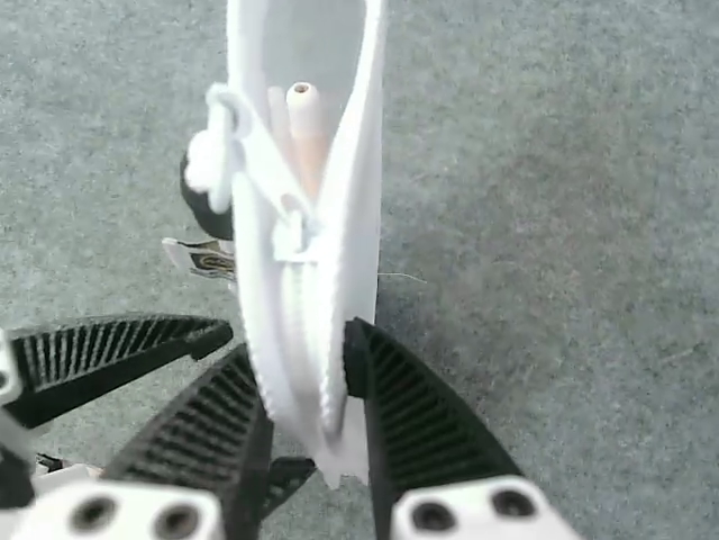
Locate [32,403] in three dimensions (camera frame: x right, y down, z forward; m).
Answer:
(-0.092, 0.040, 0.146)

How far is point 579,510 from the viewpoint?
0.891 feet

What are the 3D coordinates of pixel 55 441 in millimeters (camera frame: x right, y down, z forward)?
(-185, 110, 318)

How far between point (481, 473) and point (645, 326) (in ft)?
0.800

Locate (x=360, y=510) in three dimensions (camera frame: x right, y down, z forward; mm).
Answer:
(4, 138, 287)

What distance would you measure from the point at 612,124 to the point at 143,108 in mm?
304

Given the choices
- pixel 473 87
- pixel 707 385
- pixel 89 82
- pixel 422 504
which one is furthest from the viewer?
pixel 89 82

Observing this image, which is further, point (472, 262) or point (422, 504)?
point (472, 262)

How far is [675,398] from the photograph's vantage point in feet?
0.900

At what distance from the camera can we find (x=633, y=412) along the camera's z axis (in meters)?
0.276

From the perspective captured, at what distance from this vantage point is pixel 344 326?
4.86 inches

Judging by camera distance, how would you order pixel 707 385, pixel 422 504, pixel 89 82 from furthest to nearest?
pixel 89 82 > pixel 707 385 > pixel 422 504

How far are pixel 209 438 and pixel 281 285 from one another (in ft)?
0.114

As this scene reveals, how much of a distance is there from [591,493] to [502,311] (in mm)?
105

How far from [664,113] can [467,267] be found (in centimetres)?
14.8

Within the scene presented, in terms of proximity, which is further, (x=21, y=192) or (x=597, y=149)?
(x=21, y=192)

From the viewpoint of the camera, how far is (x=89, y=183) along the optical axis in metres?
0.347

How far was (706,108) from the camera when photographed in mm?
300

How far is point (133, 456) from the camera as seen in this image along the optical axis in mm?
83

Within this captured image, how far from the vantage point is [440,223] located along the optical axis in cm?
30.9

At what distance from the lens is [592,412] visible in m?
0.279

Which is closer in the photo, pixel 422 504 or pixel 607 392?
pixel 422 504

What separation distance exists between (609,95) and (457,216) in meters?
0.117
